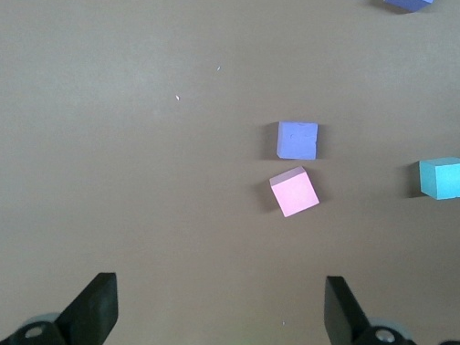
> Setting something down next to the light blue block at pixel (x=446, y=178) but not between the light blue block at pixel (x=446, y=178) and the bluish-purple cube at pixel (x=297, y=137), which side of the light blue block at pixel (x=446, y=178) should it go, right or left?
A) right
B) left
A
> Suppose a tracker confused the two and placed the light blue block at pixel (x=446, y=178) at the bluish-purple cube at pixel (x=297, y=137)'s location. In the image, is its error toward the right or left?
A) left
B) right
A
